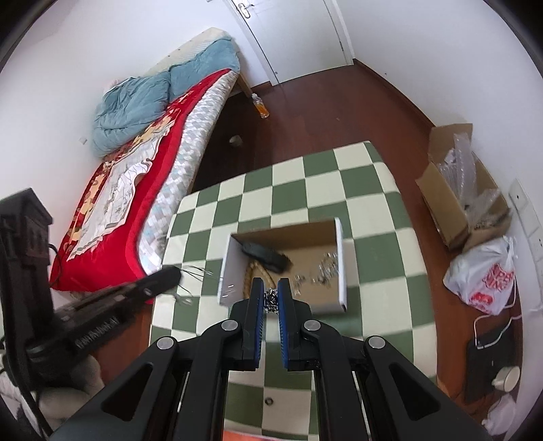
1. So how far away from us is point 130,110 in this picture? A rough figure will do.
About 1372 millimetres.
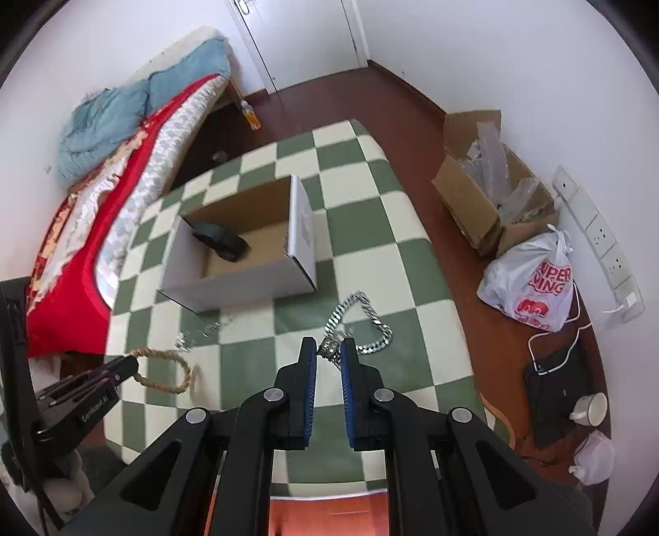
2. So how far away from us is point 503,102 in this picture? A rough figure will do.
About 527 millimetres.
